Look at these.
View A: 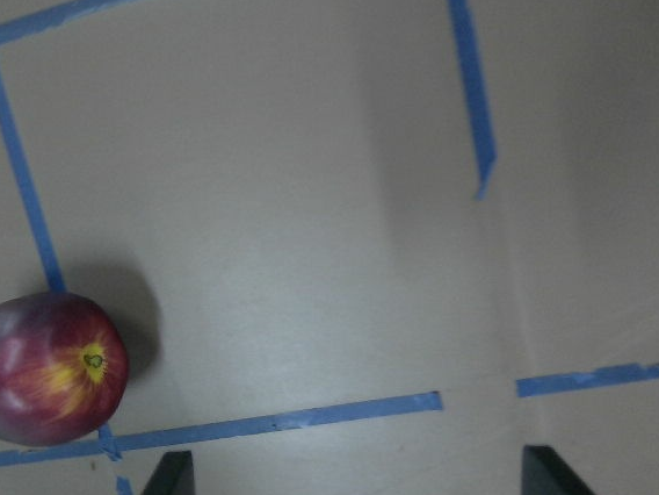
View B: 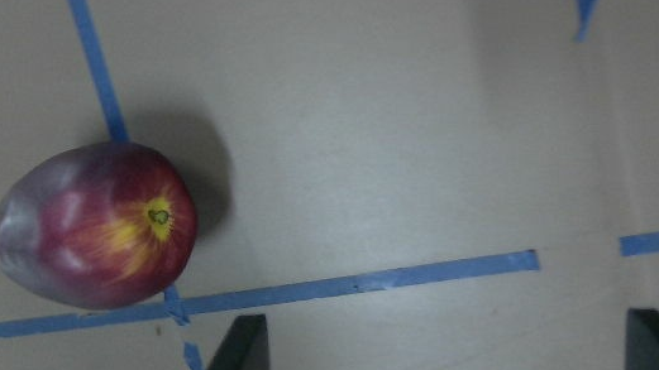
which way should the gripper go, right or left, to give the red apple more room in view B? right
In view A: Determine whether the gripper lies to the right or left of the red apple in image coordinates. right
